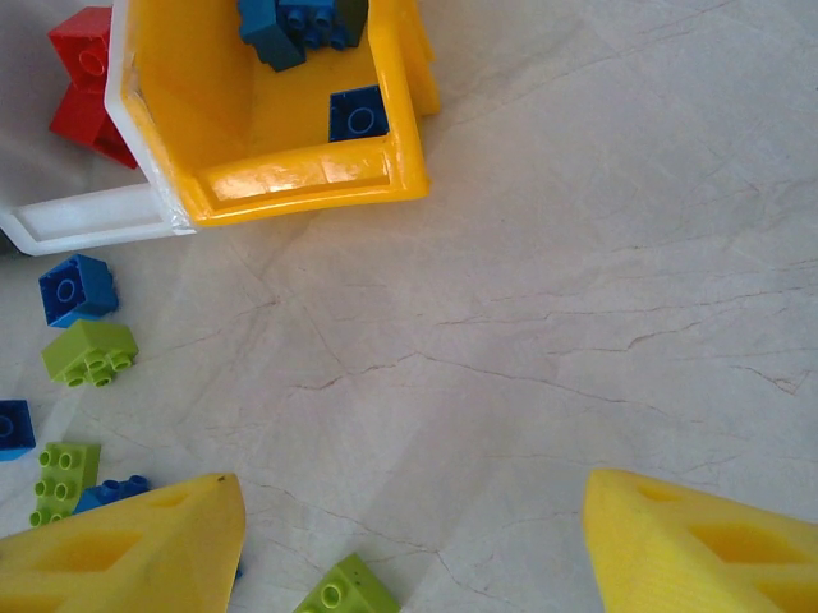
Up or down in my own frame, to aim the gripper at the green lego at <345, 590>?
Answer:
Down.
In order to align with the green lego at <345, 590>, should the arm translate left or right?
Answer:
Left.
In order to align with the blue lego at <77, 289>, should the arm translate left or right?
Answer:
Left.
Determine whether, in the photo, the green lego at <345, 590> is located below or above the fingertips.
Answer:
Below.
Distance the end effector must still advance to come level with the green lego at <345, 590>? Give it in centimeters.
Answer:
6.6 centimeters.
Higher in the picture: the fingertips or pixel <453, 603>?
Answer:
The fingertips.
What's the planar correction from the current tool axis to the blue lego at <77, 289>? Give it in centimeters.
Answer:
Left: 18.6 centimeters / down: 4.2 centimeters.
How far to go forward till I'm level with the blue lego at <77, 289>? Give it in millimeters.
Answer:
187 millimeters.
